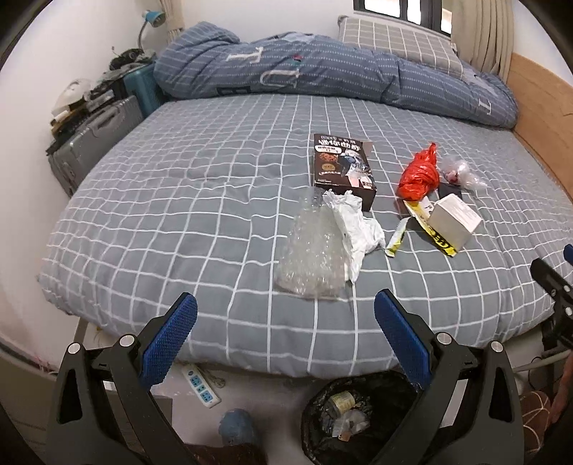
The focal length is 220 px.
> How far does the camera sit from pixel (x=398, y=395)? No need to be exact. Write numbers in words.
thirty-eight centimetres
> Of pixel (x=330, y=70) and pixel (x=261, y=130), which sits deeper in the scene?
pixel (x=330, y=70)
> For my depth test, please say which of pixel (x=350, y=355) and pixel (x=399, y=382) is the farther object.
pixel (x=399, y=382)
